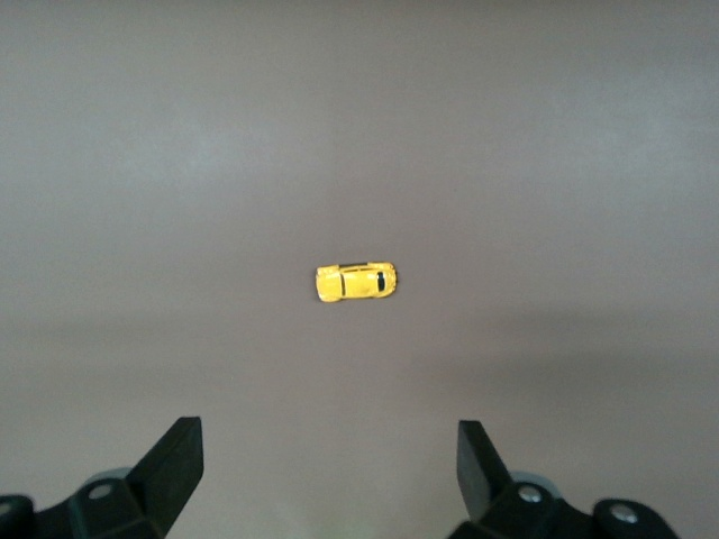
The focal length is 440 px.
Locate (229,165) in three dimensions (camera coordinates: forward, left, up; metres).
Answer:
(0.580, 0.177, 0.141)

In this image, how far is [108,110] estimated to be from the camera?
1.893ft

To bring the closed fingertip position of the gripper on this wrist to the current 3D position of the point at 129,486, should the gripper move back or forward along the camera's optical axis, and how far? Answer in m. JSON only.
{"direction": "back", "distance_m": 0.051}

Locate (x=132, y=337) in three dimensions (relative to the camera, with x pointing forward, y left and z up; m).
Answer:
(0.623, 0.332, -0.095)

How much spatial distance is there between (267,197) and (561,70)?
409 millimetres

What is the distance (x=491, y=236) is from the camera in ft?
1.893

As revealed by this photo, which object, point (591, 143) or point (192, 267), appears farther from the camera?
point (192, 267)

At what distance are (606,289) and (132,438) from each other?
0.713m

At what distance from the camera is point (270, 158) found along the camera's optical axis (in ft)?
1.890

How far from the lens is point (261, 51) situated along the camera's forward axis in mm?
556

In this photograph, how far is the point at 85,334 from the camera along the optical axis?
0.625m

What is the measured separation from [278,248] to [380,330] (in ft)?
0.591

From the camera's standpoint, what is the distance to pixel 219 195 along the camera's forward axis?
0.587 metres

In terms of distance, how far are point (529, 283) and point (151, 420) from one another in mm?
579

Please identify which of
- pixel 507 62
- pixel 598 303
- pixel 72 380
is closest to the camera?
pixel 507 62

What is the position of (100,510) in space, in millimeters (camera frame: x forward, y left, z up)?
(99, 60, -55)

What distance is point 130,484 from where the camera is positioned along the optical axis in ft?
0.374

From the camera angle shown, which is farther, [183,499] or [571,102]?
[571,102]

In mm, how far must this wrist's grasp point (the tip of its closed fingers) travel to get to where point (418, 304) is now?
441

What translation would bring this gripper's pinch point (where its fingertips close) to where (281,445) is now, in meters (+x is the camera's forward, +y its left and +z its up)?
(0.473, 0.108, -0.196)

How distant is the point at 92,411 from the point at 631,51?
0.888 meters

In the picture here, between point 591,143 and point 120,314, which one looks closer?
point 591,143

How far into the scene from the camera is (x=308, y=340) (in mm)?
611

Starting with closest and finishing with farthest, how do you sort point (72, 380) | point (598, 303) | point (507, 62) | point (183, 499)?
point (183, 499), point (507, 62), point (598, 303), point (72, 380)

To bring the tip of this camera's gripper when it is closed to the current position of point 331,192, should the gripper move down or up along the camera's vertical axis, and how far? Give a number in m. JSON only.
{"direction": "up", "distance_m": 0.164}

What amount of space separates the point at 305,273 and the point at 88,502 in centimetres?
49.9

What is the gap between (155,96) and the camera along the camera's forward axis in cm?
57.1
